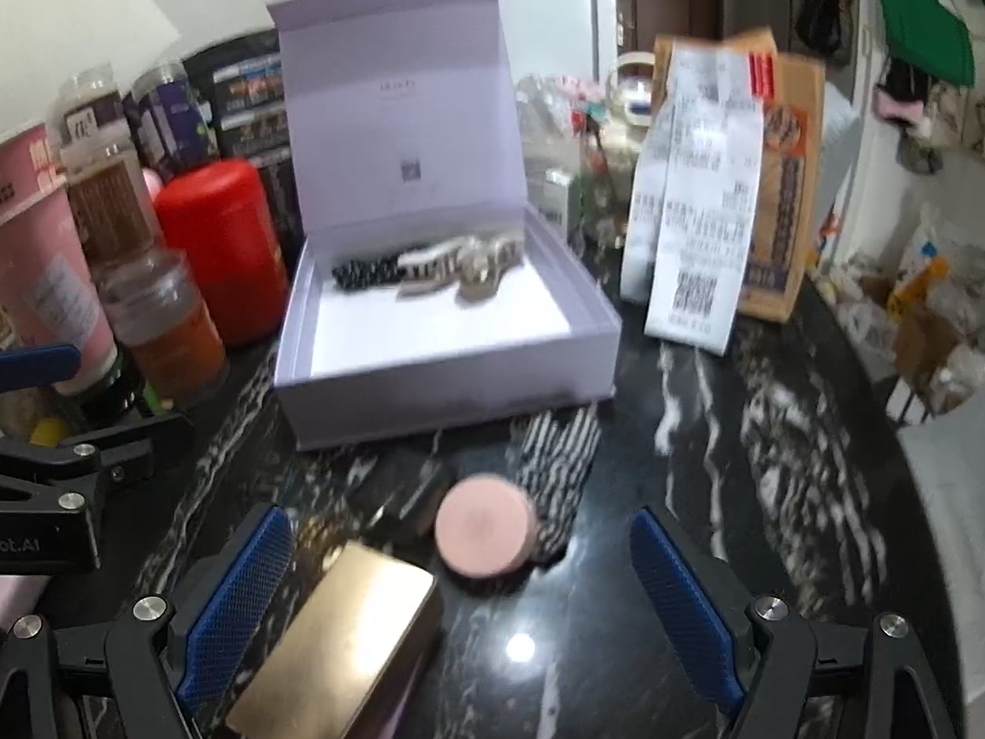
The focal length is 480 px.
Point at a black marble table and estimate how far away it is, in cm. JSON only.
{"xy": [550, 715], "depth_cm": 17.9}
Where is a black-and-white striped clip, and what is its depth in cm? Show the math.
Pixel: (561, 472)
Endpoints: (511, 467), (583, 488)
Apparent size = √((583 - 511)² + (488 - 467)²) = 75 px
True size ≈ 4.3 cm
Distance = focal length × true size / apparent size = 480 × 4.3 / 75 = 27.5 cm
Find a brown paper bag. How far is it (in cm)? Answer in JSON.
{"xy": [785, 182], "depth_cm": 30.2}
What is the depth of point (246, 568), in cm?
8.8
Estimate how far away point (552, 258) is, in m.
0.413
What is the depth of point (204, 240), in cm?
34.1
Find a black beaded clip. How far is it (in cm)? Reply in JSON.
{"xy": [365, 274], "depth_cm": 45.2}
